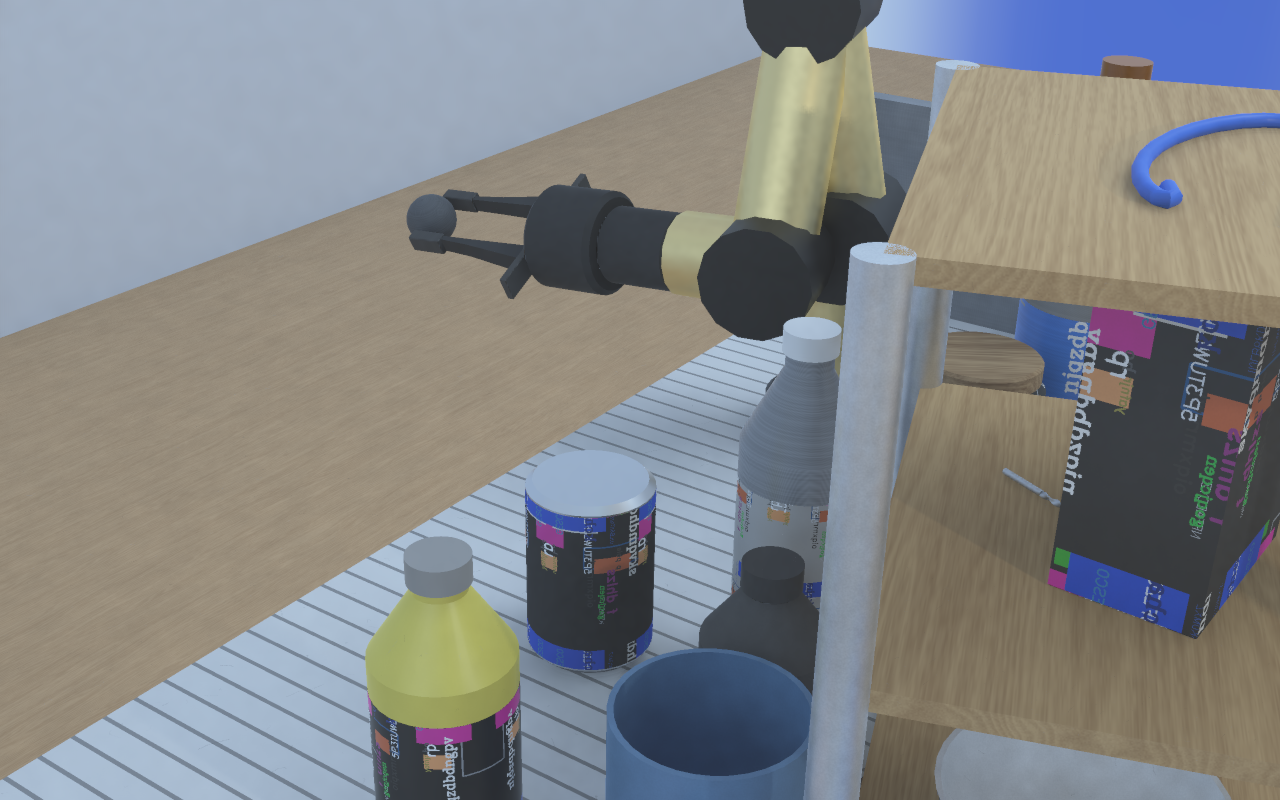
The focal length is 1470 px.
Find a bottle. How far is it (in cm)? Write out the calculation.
Position in the image: (444, 686)
Endpoints: (366, 670), (519, 667)
Size in pixels = √((519 − 366)² + (670 − 667)²) = 153 px
True size ≈ 6.7 cm
Depth = focal length × true size / size in pixels = 1470 × 6.7 / 153 = 64.4 cm
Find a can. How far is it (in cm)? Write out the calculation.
Position in the image: (590, 560)
Endpoints: (590, 450), (590, 672)
Size in pixels = 672 − 450 = 222 px
True size ≈ 12.7 cm
Depth = focal length × true size / size in pixels = 1470 × 12.7 / 222 = 84.1 cm
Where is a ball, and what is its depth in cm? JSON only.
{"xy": [432, 215], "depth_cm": 115.3}
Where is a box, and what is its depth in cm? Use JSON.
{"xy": [1170, 466], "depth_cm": 55.6}
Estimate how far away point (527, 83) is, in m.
4.21
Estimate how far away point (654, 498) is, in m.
0.82
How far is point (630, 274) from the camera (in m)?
1.05
